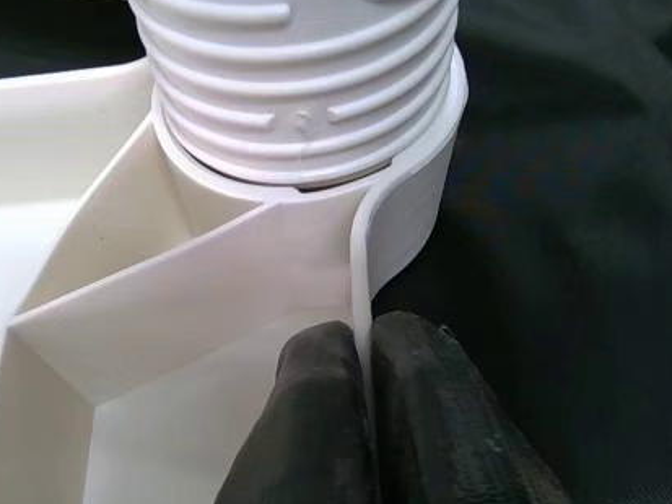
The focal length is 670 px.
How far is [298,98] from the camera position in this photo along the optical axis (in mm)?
97

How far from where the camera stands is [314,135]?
10.4 cm

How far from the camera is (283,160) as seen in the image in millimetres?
107

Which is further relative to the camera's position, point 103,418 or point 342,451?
point 103,418

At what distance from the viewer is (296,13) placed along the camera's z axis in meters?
0.089

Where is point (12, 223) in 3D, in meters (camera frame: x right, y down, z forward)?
(-0.093, -0.008, 0.185)

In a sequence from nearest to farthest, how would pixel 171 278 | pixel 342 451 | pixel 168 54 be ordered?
pixel 342 451 → pixel 168 54 → pixel 171 278

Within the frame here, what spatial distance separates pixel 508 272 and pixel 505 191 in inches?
0.91

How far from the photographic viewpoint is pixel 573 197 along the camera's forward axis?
6.20 inches

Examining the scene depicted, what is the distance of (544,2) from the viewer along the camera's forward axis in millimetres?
200

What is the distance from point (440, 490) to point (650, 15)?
187 millimetres

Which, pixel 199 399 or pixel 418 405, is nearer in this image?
pixel 418 405

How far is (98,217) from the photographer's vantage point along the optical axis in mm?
148

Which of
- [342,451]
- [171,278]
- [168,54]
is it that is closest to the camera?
[342,451]

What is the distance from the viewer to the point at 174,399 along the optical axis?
0.144m

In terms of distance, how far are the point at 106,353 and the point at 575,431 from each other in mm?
97

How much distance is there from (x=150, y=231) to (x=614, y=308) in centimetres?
10.4

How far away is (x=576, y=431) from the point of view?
0.419 feet

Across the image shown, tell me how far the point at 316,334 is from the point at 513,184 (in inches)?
3.12

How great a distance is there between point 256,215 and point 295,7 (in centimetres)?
3.8

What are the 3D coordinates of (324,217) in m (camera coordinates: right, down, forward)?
(-0.002, -0.006, 0.114)

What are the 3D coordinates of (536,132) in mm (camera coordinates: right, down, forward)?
(50, -30, 170)

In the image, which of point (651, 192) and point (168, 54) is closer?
point (168, 54)
